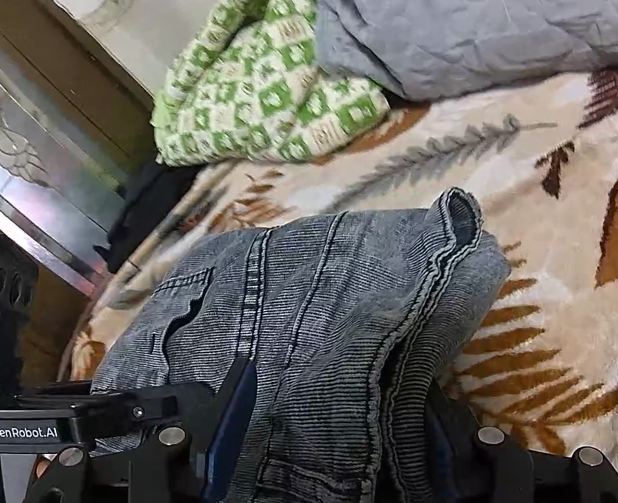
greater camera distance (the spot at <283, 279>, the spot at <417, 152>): The spot at <417, 152>
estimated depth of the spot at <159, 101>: 603 millimetres
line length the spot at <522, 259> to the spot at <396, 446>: 168 millimetres
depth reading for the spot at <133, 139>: 926 millimetres
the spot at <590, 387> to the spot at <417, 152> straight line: 265 millimetres
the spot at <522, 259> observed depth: 203 millimetres
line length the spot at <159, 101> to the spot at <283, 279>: 592 millimetres
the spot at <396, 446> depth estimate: 90 millimetres
